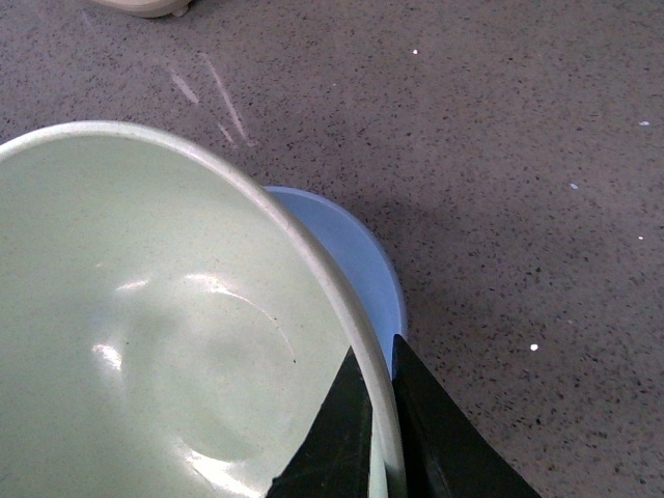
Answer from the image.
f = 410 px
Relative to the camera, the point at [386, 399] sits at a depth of three inches.
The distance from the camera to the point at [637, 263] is nine inches.
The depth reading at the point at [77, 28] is thirteen inches.
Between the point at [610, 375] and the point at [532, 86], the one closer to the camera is the point at [610, 375].
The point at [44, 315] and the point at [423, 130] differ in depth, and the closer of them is the point at [44, 315].
